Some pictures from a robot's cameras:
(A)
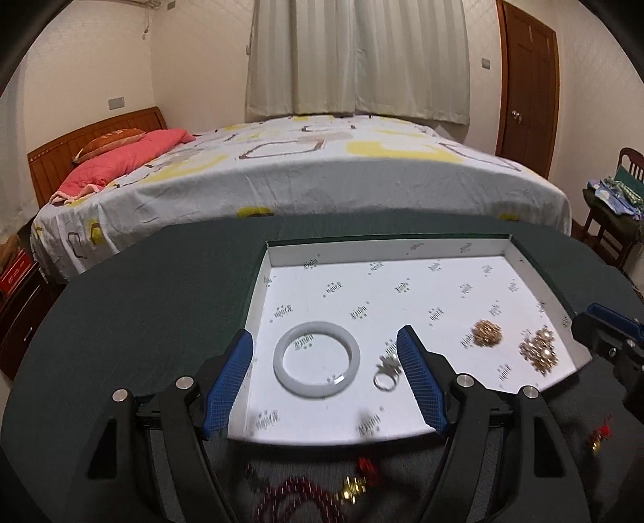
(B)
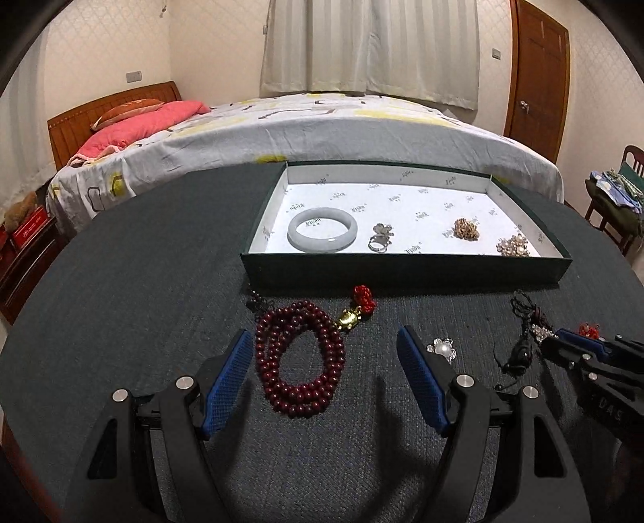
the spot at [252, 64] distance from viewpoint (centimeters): 135
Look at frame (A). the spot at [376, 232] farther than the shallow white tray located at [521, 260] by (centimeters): 13
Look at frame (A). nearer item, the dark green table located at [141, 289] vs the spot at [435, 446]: spot at [435, 446]
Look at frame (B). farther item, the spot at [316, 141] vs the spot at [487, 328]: spot at [316, 141]
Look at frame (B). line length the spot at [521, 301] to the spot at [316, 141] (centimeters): 49
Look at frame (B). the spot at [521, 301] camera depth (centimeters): 17
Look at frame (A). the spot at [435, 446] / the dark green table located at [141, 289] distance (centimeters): 38
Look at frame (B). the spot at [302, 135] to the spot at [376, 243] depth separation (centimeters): 26
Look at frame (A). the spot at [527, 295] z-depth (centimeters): 22
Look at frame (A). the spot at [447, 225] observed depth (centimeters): 39
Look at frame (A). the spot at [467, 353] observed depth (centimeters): 18
